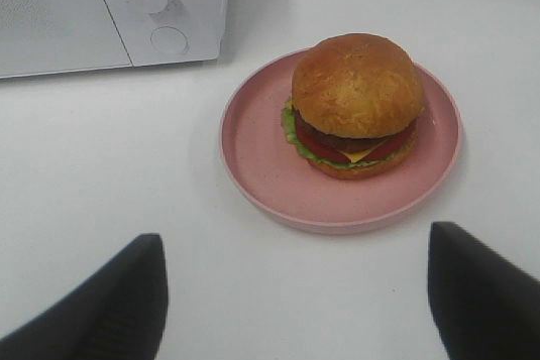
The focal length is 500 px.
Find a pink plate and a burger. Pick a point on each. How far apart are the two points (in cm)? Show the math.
Pink plate: at (299, 195), depth ≈ 42.0 cm
Burger: at (352, 109), depth ≈ 36.9 cm
Offset across the image ≈ 7.9 cm
Depth offset = 42.0 - 36.9 = 5.1 cm
Straight-line distance = √(offset across the image² + depth offset²) = √(7.9² + 5.1²) = 9.4 cm
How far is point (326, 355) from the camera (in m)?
0.339
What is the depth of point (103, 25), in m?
0.494
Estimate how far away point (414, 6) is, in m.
0.593
